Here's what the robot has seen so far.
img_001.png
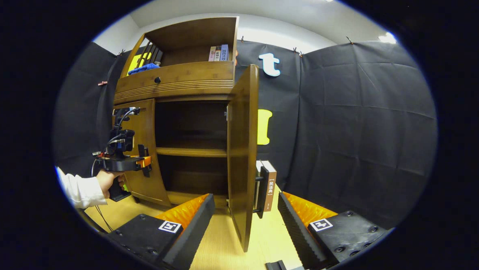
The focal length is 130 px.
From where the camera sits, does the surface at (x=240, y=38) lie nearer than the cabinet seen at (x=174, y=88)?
no
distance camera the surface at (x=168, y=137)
The estimated depth of the surface at (x=168, y=137) from the camera is 0.778 metres.
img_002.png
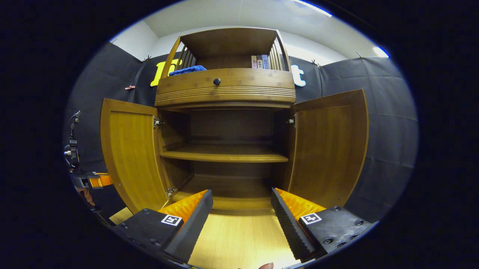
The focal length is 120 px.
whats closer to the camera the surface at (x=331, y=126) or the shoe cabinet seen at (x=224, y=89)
Measured from the camera, the closer of the surface at (x=331, y=126) and the shoe cabinet seen at (x=224, y=89) is the surface at (x=331, y=126).
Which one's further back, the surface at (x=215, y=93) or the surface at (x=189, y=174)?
Of the surface at (x=215, y=93) and the surface at (x=189, y=174), the camera is farther from the surface at (x=189, y=174).
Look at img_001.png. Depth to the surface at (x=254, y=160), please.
The distance between the lens and the surface at (x=254, y=160) is 0.170 metres.
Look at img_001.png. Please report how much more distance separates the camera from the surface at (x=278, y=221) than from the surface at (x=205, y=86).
The additional distance from the camera to the surface at (x=278, y=221), beyond the surface at (x=205, y=86), is 0.073 metres.
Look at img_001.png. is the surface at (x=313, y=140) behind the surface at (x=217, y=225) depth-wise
yes
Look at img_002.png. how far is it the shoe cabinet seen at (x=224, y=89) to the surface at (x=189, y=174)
The distance from the shoe cabinet seen at (x=224, y=89) to the surface at (x=189, y=174) is 0.689 metres.
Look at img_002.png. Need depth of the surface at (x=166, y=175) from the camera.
The range from the camera to the surface at (x=166, y=175) is 0.470 metres.
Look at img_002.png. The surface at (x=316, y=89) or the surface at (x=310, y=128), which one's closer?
Between the surface at (x=310, y=128) and the surface at (x=316, y=89), the one closer to the camera is the surface at (x=310, y=128).
